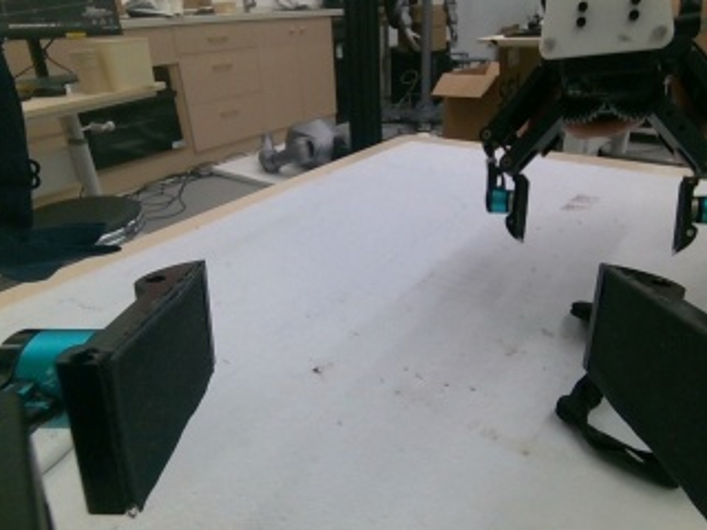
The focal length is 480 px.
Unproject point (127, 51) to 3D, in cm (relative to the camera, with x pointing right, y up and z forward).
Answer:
(-70.9, 66.8, 149.0)

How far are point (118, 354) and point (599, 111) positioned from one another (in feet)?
0.97

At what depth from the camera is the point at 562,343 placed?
0.954 feet

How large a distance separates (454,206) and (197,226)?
10.30 inches

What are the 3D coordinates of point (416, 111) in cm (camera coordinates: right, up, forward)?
(48.0, 116.8, 364.5)

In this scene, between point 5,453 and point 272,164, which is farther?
point 272,164

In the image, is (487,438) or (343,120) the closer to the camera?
(487,438)

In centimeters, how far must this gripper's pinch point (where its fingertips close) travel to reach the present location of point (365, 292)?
24.3

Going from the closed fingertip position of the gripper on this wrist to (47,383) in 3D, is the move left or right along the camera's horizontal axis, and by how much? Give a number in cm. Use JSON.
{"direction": "left", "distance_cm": 5.5}

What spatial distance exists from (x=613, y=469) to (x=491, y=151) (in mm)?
185

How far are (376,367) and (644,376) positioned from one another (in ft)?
0.68

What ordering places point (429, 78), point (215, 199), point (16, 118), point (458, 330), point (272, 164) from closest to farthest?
point (16, 118) → point (458, 330) → point (215, 199) → point (272, 164) → point (429, 78)

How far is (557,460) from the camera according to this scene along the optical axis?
218mm

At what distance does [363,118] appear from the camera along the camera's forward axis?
5.017 feet

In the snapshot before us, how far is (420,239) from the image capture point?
42.9 cm

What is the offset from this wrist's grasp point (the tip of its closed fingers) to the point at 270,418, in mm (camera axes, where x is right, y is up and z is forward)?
(-52, -73, 137)

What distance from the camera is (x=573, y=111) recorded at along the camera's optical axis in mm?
274

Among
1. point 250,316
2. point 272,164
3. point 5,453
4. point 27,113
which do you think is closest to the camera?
point 5,453

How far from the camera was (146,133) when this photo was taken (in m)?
2.68

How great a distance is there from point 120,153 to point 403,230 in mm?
2575

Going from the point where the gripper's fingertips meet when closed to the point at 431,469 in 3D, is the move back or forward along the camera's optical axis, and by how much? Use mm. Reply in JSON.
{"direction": "forward", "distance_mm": 104}

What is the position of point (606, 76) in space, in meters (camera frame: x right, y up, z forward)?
(0.129, 0.097, 0.244)

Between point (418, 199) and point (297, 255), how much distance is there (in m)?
0.17

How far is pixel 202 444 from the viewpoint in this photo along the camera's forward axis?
0.24 metres

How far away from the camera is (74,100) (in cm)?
136.9

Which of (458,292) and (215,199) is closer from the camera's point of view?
(458,292)

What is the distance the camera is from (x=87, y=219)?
3.680ft
